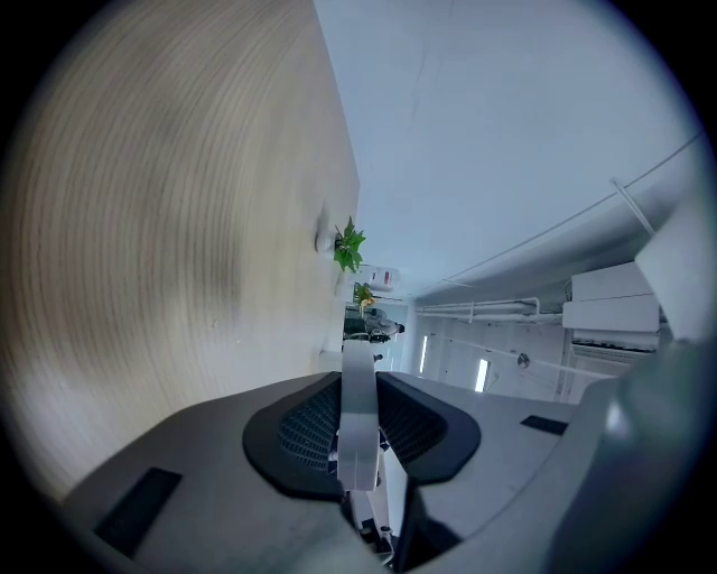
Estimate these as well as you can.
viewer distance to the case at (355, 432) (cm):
7.7
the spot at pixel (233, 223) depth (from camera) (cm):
13.4
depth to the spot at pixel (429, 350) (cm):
522.1
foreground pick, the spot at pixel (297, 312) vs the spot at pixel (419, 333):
spot at pixel (297, 312)
